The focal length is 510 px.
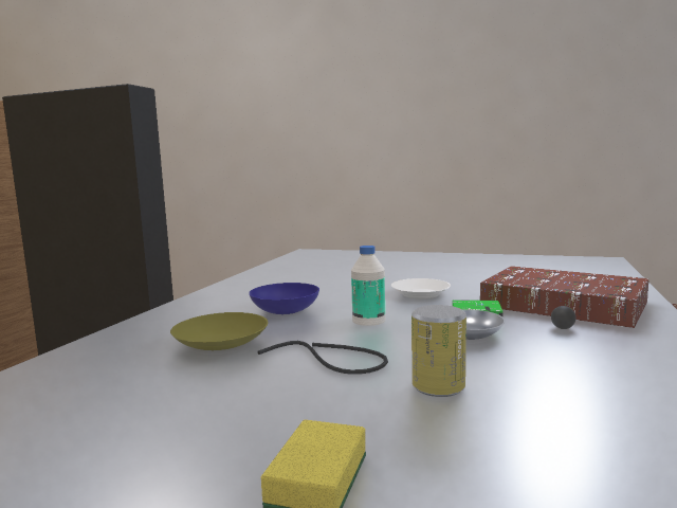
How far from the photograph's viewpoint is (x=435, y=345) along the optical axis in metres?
0.68

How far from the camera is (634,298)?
3.088ft

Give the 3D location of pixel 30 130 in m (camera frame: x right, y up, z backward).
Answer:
(-1.133, 0.453, -1.890)

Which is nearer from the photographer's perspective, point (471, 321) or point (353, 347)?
point (353, 347)

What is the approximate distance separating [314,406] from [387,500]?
0.21m

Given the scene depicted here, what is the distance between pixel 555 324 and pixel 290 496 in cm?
65.6

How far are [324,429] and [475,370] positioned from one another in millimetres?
315

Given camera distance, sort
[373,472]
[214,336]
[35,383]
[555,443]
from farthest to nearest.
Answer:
1. [214,336]
2. [35,383]
3. [555,443]
4. [373,472]

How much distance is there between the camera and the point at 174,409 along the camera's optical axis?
26.94 inches

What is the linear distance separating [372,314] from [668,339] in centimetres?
51.3

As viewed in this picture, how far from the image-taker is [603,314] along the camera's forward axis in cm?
97.0

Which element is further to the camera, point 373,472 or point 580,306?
point 580,306

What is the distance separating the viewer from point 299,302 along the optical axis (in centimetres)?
106.5

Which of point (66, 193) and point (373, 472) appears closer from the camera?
point (373, 472)

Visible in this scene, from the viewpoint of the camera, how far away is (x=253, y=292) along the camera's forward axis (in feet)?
3.75

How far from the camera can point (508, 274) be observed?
117.1 centimetres

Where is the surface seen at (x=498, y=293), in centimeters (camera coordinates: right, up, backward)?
(33.8, -8.4, -108.5)

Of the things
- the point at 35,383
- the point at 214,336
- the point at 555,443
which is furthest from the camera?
the point at 214,336

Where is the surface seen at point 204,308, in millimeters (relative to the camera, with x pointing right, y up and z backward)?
(-304, -124, -1169)

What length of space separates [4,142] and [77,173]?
0.81 metres

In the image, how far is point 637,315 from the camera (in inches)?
37.93

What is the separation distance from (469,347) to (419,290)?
1.269ft

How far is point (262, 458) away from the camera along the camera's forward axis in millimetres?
561
